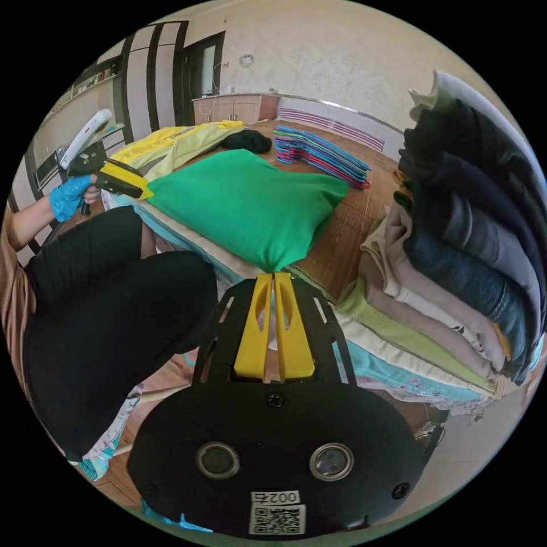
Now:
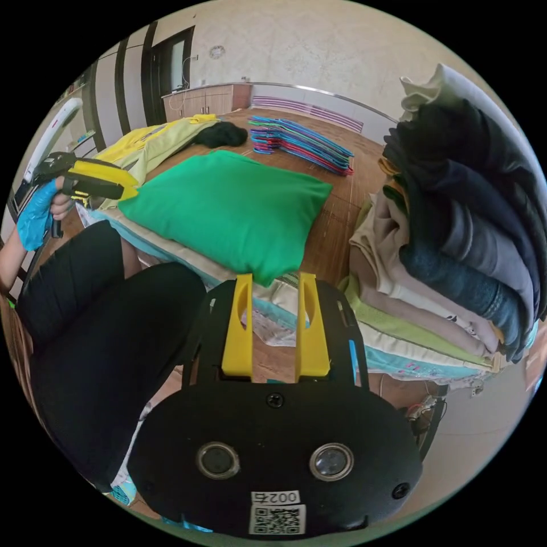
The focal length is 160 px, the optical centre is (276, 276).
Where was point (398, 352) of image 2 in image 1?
[402, 365]
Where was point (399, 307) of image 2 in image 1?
[405, 312]
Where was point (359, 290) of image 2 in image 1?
[365, 292]
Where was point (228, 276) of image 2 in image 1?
[242, 268]
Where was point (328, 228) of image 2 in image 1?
[341, 235]
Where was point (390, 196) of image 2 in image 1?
[400, 201]
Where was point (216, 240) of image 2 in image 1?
[233, 231]
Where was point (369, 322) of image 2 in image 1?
[373, 326]
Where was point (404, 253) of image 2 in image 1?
[407, 242]
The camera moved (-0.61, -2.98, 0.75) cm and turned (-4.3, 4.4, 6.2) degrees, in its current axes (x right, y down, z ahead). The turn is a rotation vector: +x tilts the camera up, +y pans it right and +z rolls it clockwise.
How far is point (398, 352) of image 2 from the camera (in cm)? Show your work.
In image 1: (402, 365)
Lens distortion: too large to triangulate
Depth by eye ≈ 27.0 cm
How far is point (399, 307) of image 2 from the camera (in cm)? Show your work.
In image 1: (405, 312)
Lens distortion: too large to triangulate
Depth by eye ≈ 20.5 cm
